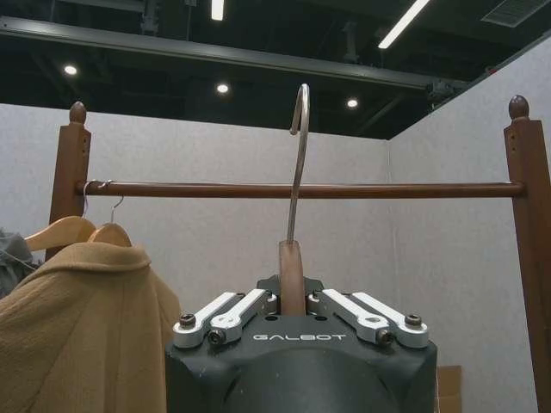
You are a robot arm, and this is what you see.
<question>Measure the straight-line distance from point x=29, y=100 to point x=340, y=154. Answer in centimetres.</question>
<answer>496.9</answer>
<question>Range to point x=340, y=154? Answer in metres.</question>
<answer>2.418</answer>
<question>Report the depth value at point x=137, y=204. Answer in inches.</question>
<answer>79.7</answer>
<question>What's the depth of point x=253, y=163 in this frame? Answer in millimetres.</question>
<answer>2271</answer>
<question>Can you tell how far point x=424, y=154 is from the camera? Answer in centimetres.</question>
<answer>207.2</answer>
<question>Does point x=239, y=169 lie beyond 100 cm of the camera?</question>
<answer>Yes</answer>
